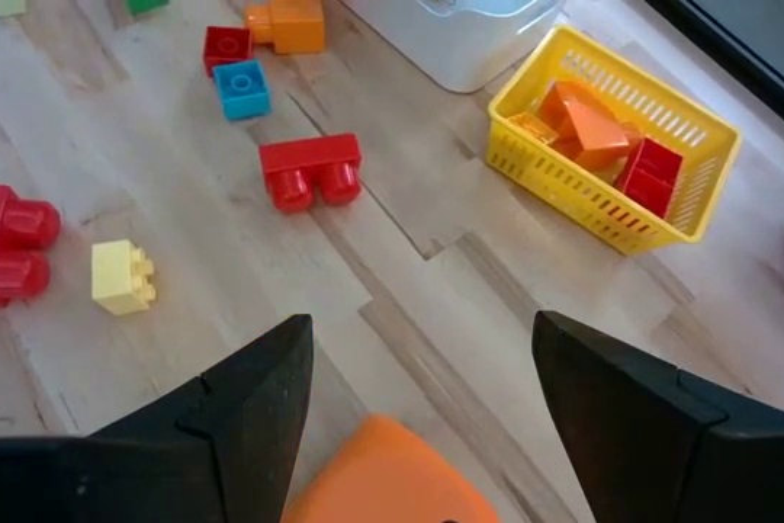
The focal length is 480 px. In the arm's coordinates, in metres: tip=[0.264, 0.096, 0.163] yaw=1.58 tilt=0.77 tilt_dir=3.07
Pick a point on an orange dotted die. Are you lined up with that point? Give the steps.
Orange dotted die: pixel (386, 481)
Going straight down, the gripper lands at: (383, 414)
Gap right in the picture ≈ -0.004 m
Gap up in the picture ≈ -0.033 m
Picture right, in the arm's axes = (cos(yaw), sin(yaw)) = (cos(1.58), sin(1.58)) = (-0.009, 1.000)
Picture up, in the arm's axes = (-sin(yaw), cos(yaw)) = (-1.000, -0.009)
Move = gap right × picture right + gap up × picture up = -0.004 × (-0.009, 1.000) + (-0.033) × (-1.000, -0.009) = (0.033, -0.004) m
New position = tip + move = (0.264, 0.096) + (0.033, -0.004) = (0.297, 0.092) m
Distance to move = √(0.033² + (-0.004)²) = 0.033 m
Lined up (within 0.02 m)? 0.033 ≥ 0.02, so no
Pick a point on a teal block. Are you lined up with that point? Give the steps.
Teal block: pixel (241, 87)
Going straight down, the gripper lands at: (383, 414)
Gap right in the picture ≈ -0.103 m
Gap up in the picture ≈ 0.217 m
Picture right, in the arm's axes = (cos(yaw), sin(yaw)) = (cos(1.58), sin(1.58)) = (-0.009, 1.000)
Picture up, in the arm's axes = (-sin(yaw), cos(yaw)) = (-1.000, -0.009)
Move = gap right × picture right + gap up × picture up = -0.103 × (-0.009, 1.000) + 0.217 × (-1.000, -0.009) = (-0.216, -0.105) m
New position = tip + move = (0.264, 0.096) + (-0.216, -0.105) = (0.048, -0.009) m
Distance to move = √((-0.216)² + (-0.105)²) = 0.240 m
Lined up (within 0.02 m)? 0.240 ≥ 0.02, so no
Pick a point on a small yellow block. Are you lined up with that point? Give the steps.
Small yellow block: pixel (122, 266)
Going straight down, the gripper lands at: (383, 414)
Gap right in the picture ≈ -0.144 m
Gap up in the picture ≈ 0.070 m
Picture right, in the arm's axes = (cos(yaw), sin(yaw)) = (cos(1.58), sin(1.58)) = (-0.009, 1.000)
Picture up, in the arm's axes = (-sin(yaw), cos(yaw)) = (-1.000, -0.009)
Move = gap right × picture right + gap up × picture up = -0.144 × (-0.009, 1.000) + 0.070 × (-1.000, -0.009) = (-0.069, -0.145) m
New position = tip + move = (0.264, 0.096) + (-0.069, -0.145) = (0.195, -0.049) m
Distance to move = √((-0.069)² + (-0.145)²) = 0.161 m
Lined up (within 0.02 m)? 0.161 ≥ 0.02, so no
